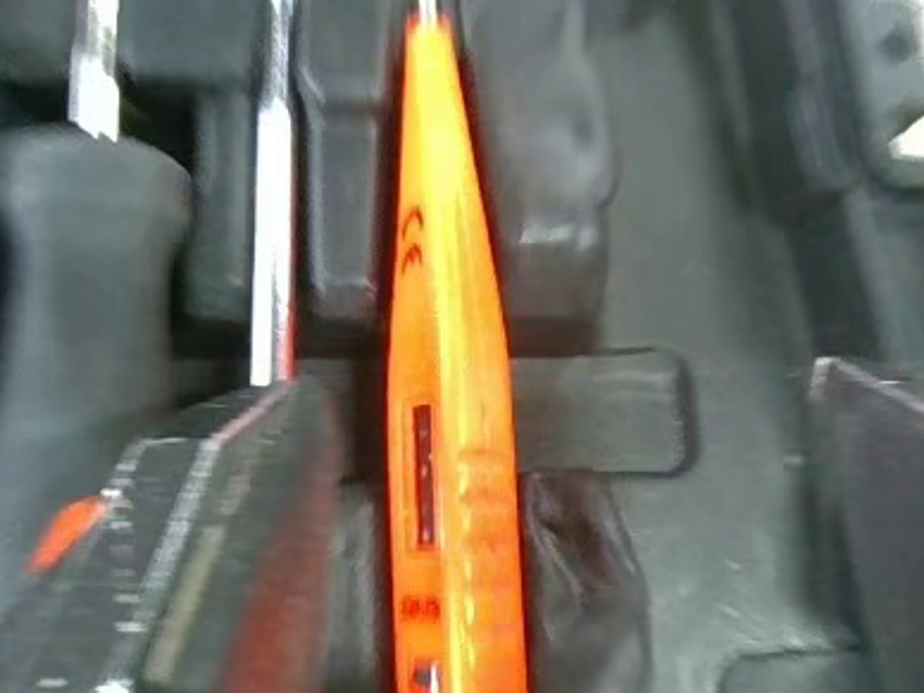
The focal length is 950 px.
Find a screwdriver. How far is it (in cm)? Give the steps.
Pixel: (456, 525)
Endpoints: (390, 398), (511, 392)
Span in the image = √((511 - 390)² + (398 - 392)²) = 121 px
Real span ≈ 1.5 cm
Depth = focal length · real span / span in the image = 950 · 1.5 / 121 = 11.8 cm
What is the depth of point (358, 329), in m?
0.123
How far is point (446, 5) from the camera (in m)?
0.133
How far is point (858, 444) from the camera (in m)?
0.099
